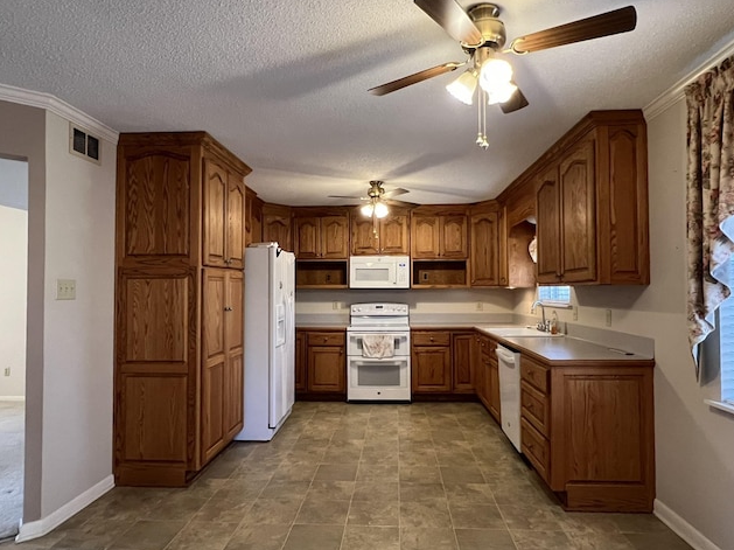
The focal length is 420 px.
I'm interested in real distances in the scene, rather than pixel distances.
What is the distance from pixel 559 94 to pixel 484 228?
2.84 m

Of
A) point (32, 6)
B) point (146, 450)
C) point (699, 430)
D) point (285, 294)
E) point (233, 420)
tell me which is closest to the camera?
point (32, 6)

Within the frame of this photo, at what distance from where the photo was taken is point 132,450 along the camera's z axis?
9.09ft

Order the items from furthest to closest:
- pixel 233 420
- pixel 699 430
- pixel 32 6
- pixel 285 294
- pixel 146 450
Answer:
pixel 285 294 → pixel 233 420 → pixel 146 450 → pixel 699 430 → pixel 32 6

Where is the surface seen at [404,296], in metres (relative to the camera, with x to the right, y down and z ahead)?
(0.49, 0.28, 5.47)

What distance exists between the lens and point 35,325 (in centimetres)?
226

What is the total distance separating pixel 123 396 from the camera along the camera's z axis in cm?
277

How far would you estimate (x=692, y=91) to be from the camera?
2.00 metres

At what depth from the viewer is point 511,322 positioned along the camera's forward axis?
5.26 meters

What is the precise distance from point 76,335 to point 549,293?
396cm

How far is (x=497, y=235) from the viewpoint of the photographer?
16.1 feet

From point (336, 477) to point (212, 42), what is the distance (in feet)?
8.75

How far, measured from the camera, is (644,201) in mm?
2445

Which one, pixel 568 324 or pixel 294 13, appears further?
pixel 568 324

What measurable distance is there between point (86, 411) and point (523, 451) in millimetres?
2890

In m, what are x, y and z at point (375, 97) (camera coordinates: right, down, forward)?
(0.04, -0.95, 2.24)

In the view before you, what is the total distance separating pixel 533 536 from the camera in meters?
2.18

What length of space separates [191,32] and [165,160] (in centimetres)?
133

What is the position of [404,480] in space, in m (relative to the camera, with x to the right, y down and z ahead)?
(0.25, 1.39, 2.82)

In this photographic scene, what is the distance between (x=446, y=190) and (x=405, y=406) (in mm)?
2409

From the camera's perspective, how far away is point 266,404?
3.58m

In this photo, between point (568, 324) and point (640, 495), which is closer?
point (640, 495)

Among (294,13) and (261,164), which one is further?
(261,164)
